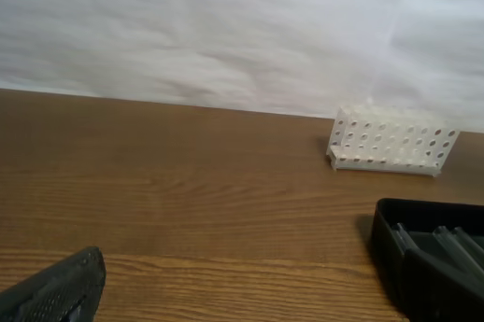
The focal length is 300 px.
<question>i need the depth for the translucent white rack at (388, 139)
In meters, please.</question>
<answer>0.457 meters</answer>
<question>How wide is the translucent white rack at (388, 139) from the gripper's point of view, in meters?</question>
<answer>0.098 meters</answer>
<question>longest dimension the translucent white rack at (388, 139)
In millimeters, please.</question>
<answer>187 millimeters</answer>
